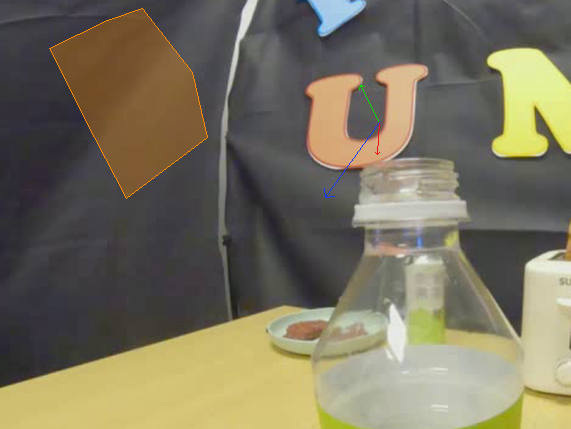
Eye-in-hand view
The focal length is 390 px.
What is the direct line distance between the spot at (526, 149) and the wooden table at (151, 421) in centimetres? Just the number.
75.9
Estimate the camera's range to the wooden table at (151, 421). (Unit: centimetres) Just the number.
37.0
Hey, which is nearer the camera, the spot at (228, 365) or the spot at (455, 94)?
spot at (228, 365)
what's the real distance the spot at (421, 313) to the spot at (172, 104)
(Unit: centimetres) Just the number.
121.6
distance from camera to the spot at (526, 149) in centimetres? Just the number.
61.6
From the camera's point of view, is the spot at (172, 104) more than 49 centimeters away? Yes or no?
yes
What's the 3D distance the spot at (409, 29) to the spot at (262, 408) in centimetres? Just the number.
92.7
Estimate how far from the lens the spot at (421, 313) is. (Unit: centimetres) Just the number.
9.2
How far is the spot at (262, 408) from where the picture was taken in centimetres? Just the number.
37.9
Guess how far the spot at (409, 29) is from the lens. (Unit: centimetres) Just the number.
82.6
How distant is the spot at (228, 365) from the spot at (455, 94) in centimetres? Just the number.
70.7
